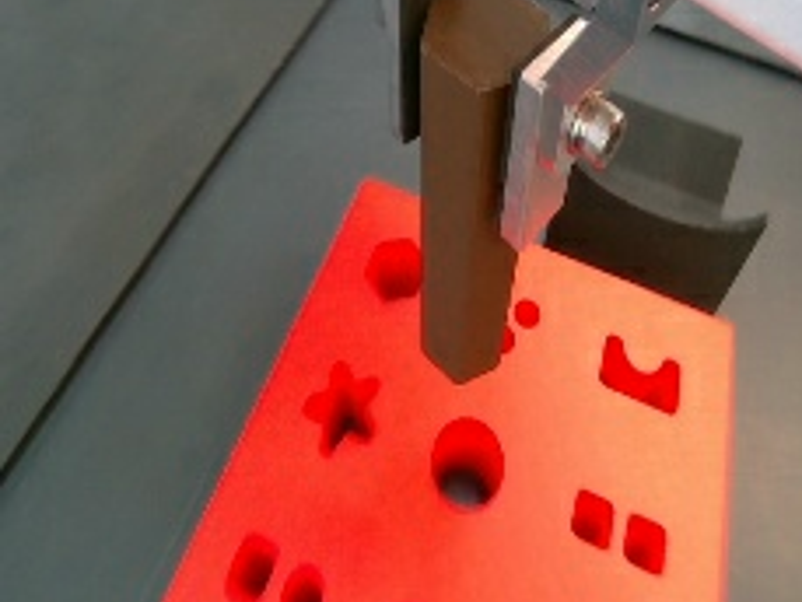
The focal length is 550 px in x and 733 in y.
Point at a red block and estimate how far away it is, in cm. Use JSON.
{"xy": [579, 568], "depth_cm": 24.8}
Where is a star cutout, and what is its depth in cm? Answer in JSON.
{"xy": [341, 411], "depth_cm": 31.2}
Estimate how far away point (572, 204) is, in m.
0.360
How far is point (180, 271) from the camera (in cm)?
37.6
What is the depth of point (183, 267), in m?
0.377
